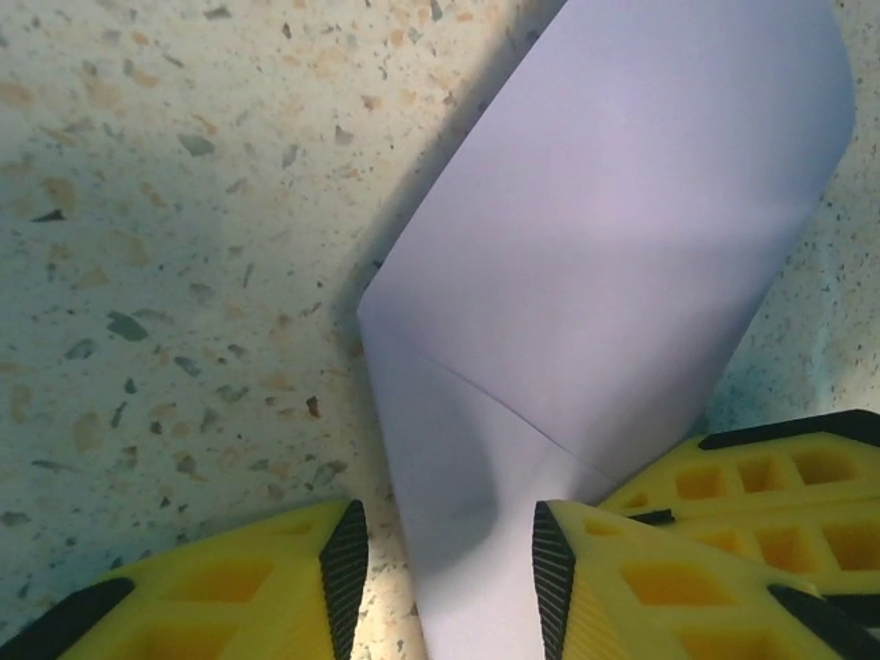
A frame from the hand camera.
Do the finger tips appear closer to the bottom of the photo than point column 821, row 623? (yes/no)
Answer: no
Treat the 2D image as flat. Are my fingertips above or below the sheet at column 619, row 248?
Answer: below
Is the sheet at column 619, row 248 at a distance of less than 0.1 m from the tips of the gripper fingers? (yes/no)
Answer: yes
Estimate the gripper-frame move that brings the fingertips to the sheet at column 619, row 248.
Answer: right: 0.037 m, then up: 0.036 m, then forward: 0.045 m
